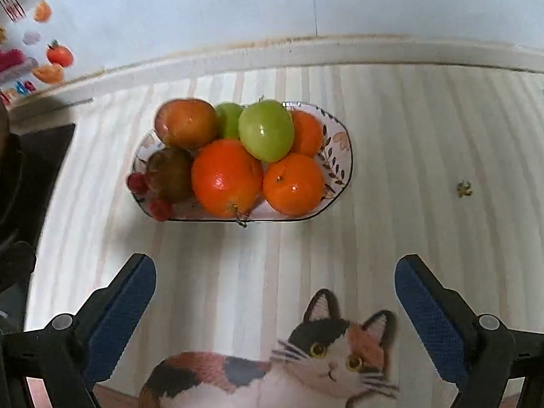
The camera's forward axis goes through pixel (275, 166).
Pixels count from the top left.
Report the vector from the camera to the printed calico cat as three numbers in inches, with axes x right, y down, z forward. (0.1, 8.2, 10.1)
